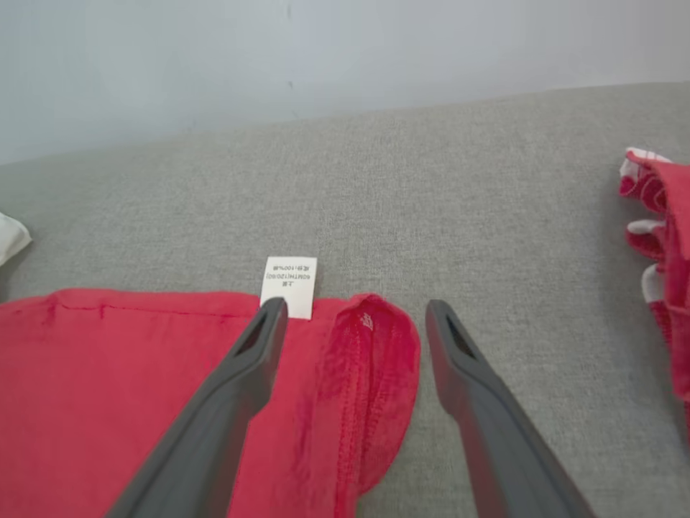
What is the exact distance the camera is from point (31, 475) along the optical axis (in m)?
0.151

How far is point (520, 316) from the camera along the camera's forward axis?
15.7 centimetres

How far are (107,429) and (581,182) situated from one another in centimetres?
27.4

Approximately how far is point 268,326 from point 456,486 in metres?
0.096

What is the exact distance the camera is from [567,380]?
13.8 centimetres

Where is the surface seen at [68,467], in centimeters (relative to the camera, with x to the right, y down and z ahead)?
(-12.3, 9.2, 15.0)

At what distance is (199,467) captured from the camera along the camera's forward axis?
61 millimetres

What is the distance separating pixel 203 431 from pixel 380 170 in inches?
7.82

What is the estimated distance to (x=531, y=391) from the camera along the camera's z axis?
0.138 meters

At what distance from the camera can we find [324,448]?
5.12 inches

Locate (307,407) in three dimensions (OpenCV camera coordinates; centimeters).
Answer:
(-1.6, 6.2, 14.4)

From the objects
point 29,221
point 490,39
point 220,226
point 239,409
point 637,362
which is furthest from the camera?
point 490,39

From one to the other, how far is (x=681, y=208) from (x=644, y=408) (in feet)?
0.255

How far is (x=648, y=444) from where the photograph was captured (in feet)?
0.394

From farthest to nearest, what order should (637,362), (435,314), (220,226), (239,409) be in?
(220,226), (637,362), (435,314), (239,409)

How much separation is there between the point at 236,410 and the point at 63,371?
0.161 m

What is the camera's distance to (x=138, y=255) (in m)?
0.234

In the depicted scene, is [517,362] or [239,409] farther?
[517,362]

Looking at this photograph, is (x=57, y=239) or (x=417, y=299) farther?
(x=57, y=239)

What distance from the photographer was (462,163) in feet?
0.736

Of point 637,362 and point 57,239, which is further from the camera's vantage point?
point 57,239

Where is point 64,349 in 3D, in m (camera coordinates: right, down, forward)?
(-0.149, 0.048, 0.187)

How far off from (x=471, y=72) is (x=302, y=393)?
0.484 meters
